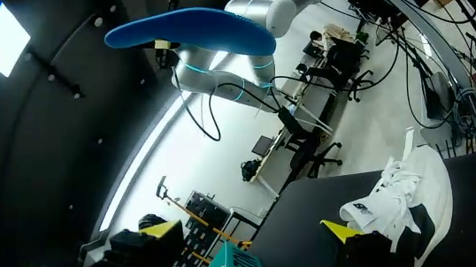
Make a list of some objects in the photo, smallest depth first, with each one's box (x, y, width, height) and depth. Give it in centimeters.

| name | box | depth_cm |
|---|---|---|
| blue shoe insole | [105, 8, 171, 48] | 18.1 |
| black office chair | [282, 134, 60, 56] | 224.8 |
| black office chair | [326, 37, 42, 37] | 231.8 |
| black office chair | [348, 70, 26, 33] | 275.3 |
| black backpack | [241, 159, 20, 23] | 304.1 |
| computer monitor | [252, 136, 21, 21] | 320.1 |
| white desk | [250, 55, 84, 143] | 356.4 |

